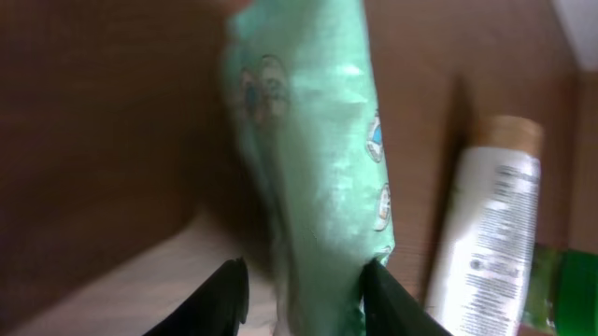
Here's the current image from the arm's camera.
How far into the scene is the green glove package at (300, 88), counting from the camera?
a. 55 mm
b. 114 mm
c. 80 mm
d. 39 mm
c
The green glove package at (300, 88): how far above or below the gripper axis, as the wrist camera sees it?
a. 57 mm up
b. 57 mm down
a
